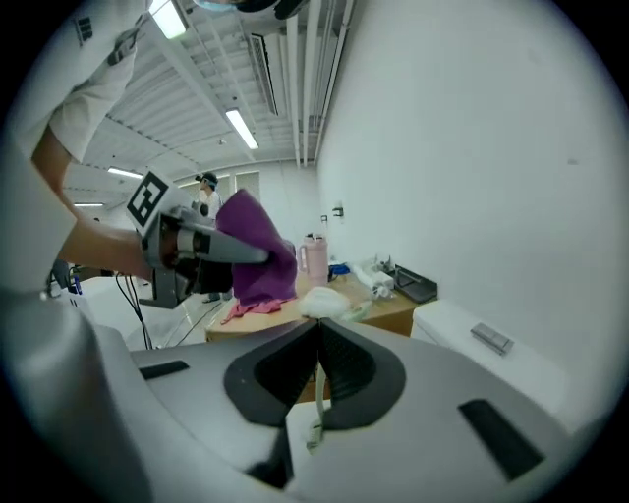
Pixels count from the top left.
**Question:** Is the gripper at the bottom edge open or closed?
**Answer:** closed, tips together

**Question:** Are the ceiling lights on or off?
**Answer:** on

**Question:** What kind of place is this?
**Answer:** an indoor lab or workshop with white walls

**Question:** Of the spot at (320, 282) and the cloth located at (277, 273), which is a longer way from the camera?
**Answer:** the spot at (320, 282)

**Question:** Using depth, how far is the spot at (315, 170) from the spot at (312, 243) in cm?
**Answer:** around 422.0 cm

